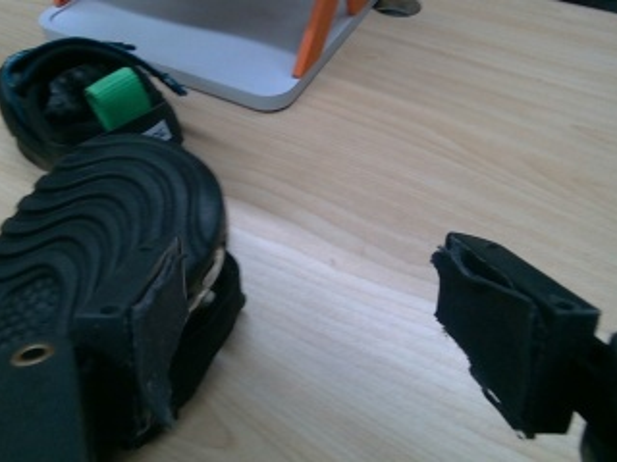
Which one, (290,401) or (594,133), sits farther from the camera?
(594,133)

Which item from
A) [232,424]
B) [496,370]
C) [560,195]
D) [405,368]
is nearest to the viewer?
[496,370]

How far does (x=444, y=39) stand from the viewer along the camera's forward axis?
0.37 meters

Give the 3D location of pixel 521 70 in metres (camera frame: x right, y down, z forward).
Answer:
(0.172, -0.131, 0.352)

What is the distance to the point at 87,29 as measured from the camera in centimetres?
33.8

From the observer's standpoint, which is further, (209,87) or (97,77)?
(209,87)

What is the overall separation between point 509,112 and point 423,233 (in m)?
0.14

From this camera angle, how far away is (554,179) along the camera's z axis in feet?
0.92

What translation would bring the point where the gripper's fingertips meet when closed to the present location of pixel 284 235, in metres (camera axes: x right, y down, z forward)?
(-0.014, -0.004, 0.126)

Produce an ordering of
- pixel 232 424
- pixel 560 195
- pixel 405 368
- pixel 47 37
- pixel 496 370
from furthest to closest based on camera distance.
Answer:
pixel 47 37 > pixel 560 195 > pixel 405 368 > pixel 232 424 > pixel 496 370

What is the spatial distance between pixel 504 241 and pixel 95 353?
23.5 centimetres

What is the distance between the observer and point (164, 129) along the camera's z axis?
0.720ft

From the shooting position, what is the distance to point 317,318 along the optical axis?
211mm

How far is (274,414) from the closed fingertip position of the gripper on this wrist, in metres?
0.10

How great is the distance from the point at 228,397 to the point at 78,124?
16.0 cm

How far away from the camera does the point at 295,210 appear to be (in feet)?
0.82

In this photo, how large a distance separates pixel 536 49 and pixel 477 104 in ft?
0.35

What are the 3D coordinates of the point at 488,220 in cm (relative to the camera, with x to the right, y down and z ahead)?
(10.6, -0.6, 25.6)

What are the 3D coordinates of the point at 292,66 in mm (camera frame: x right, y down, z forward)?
(-13, -124, 316)

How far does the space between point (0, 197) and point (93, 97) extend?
0.10m

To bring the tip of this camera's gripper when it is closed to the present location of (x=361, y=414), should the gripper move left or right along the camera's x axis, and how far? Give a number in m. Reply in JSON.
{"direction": "right", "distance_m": 0.023}

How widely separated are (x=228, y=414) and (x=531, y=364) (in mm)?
142

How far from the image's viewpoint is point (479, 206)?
0.26 m

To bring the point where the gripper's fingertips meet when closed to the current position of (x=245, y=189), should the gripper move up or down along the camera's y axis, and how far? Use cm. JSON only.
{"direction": "up", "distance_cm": 3.2}

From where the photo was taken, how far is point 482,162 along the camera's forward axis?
0.933 ft

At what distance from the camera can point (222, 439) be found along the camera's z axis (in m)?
0.17

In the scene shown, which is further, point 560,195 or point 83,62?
point 560,195
